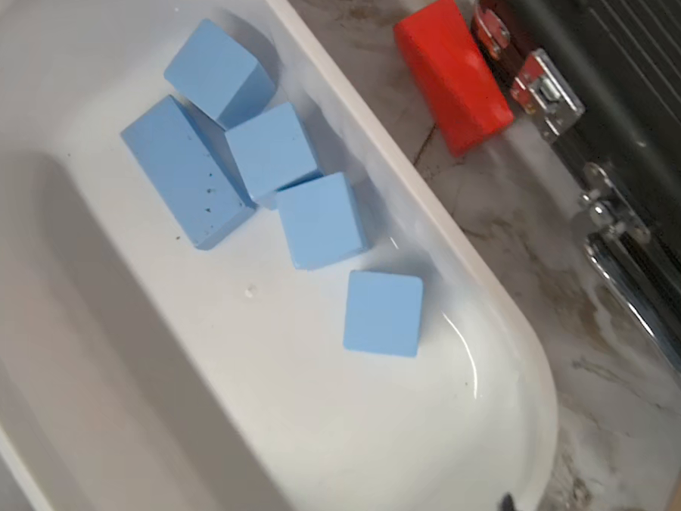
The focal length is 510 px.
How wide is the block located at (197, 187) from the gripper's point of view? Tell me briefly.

Approximately 3.0 cm.

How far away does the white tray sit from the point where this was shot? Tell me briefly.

That's 22.9 cm.

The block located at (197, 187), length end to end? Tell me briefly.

Roughly 6.3 cm.

